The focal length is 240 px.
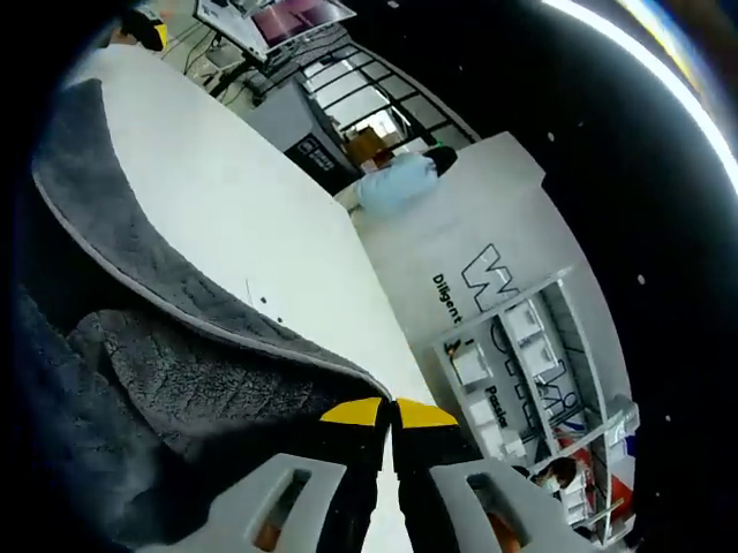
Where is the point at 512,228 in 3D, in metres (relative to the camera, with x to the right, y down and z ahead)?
(1.356, -0.634, 2.278)

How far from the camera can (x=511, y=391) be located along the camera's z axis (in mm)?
2121

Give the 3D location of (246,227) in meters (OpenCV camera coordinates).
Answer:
(-0.206, -0.092, 0.317)

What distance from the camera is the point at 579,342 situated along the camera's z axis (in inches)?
61.05

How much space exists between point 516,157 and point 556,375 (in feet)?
7.92

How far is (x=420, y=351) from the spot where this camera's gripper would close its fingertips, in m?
2.42

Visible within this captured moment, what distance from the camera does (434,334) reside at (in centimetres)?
244.5

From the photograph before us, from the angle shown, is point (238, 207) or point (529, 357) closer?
point (238, 207)

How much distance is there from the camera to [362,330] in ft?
1.78

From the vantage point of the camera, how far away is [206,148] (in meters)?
0.27

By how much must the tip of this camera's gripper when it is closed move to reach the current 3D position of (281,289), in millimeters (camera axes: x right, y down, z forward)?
(-161, -54, 212)

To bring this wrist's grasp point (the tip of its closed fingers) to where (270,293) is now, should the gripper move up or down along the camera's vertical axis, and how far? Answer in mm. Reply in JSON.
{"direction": "up", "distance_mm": 49}

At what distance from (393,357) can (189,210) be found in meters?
0.57

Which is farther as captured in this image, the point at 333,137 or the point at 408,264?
the point at 408,264

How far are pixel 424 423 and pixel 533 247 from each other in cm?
266.3

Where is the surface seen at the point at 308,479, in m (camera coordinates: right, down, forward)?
(-0.022, 0.055, 0.052)

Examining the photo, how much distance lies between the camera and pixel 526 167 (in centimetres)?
215.0

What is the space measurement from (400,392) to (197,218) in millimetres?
540

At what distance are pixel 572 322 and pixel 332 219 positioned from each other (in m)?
1.97

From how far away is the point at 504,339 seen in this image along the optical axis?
2213 mm

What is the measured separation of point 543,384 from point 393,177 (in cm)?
249.3

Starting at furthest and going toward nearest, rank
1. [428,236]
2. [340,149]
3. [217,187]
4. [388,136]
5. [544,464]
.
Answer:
1. [388,136]
2. [428,236]
3. [340,149]
4. [544,464]
5. [217,187]

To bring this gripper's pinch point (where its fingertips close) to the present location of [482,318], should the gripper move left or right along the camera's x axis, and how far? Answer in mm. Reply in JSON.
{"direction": "right", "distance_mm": 726}

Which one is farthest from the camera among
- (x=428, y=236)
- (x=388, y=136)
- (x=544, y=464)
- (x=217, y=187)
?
(x=388, y=136)

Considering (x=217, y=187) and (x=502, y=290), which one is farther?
(x=502, y=290)

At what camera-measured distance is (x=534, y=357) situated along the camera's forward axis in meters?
1.59

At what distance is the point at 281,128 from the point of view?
1.65m
